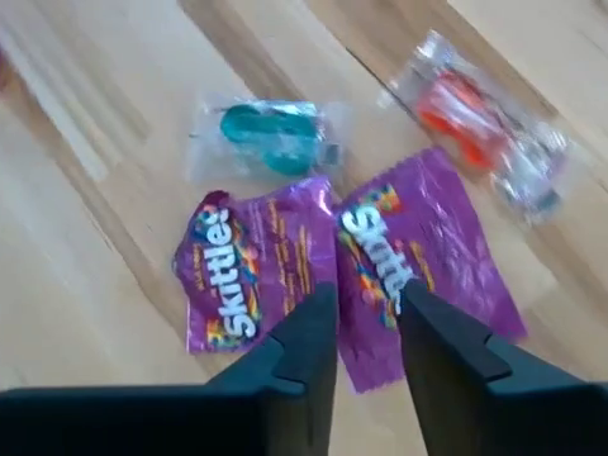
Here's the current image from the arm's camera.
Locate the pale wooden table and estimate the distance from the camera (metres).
110,165, 0.209 m
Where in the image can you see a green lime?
not in this picture
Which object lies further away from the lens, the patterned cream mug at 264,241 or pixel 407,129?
no patterned cream mug in this image
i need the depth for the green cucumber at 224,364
not in this picture
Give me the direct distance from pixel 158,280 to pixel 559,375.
0.174 m
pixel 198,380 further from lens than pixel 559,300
yes
